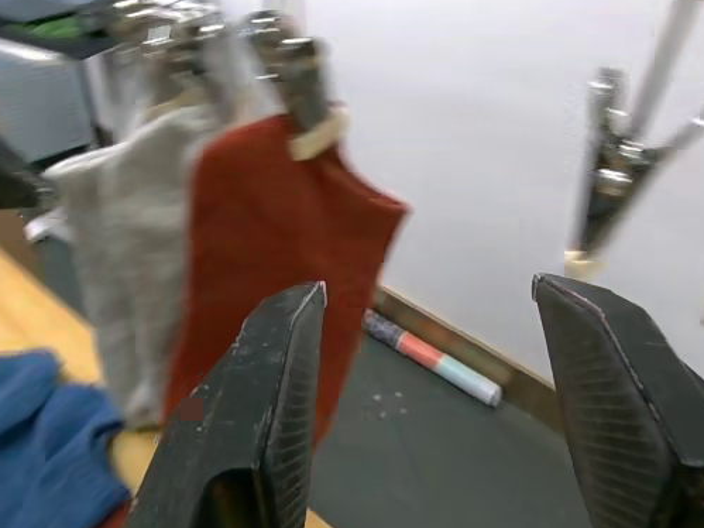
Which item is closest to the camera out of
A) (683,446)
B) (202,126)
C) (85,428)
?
(683,446)

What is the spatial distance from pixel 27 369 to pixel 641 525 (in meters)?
0.345

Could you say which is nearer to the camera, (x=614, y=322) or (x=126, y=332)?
(x=614, y=322)

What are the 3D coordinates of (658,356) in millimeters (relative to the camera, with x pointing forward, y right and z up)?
(68, 39, -12)

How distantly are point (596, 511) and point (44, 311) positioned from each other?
15.22 inches

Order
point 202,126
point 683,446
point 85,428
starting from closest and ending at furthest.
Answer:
point 683,446
point 202,126
point 85,428

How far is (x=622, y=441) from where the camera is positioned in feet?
0.220

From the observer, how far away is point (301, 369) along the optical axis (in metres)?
0.077

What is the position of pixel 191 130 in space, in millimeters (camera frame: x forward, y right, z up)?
(218, -63, 52)

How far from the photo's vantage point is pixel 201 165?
20.5 centimetres

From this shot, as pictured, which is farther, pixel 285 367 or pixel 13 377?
pixel 13 377

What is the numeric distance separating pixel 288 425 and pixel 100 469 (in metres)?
0.257

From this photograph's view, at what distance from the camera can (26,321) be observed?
0.370 m

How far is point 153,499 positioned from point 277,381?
18 mm

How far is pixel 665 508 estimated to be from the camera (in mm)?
61

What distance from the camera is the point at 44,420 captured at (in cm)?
30.6

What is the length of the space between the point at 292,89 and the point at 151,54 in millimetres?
59

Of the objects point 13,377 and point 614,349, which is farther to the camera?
point 13,377

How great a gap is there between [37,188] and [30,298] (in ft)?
0.928

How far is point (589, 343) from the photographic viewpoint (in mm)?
77

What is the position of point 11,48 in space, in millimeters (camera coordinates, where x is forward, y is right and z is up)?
(881, -539, 342)

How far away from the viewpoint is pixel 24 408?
31.0 cm

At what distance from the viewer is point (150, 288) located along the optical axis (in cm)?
25.1
